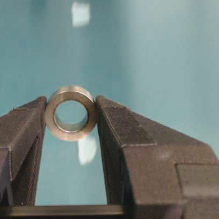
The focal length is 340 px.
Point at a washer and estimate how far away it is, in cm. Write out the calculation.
Position in the image: (70, 133)
Opposite edges: (70, 86), (70, 141)
Size in pixels = 141 − 86 = 55 px
Real size ≈ 2.6 cm
Depth = focal length × real size ÷ size in pixels = 340 × 2.6 ÷ 55 = 16.1 cm
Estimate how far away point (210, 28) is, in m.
0.224
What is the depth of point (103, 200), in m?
0.212
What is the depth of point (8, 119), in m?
0.112
